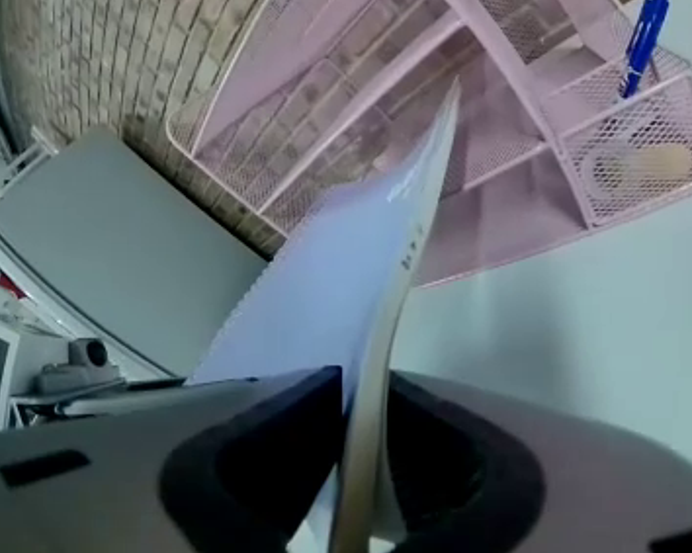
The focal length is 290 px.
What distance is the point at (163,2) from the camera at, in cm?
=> 44.0 cm
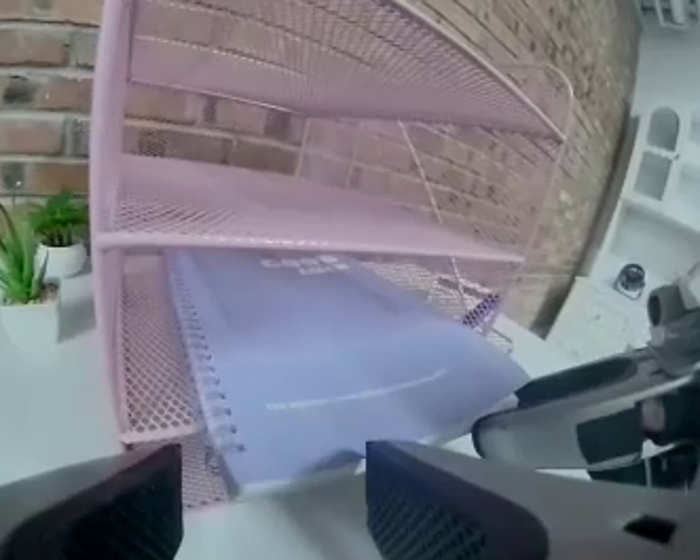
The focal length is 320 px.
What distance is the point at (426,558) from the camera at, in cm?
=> 6.3 cm
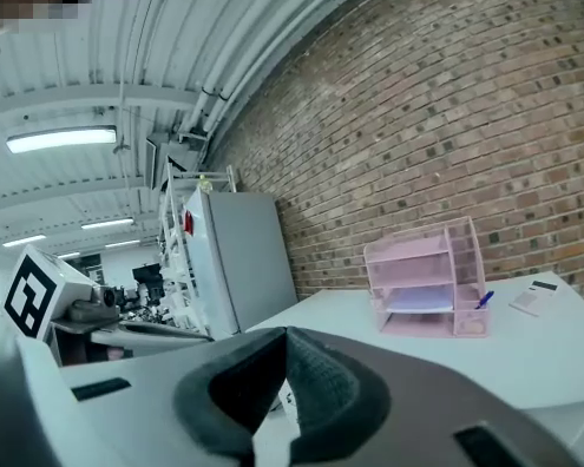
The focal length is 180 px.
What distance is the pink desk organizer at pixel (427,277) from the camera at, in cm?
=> 41.7 cm
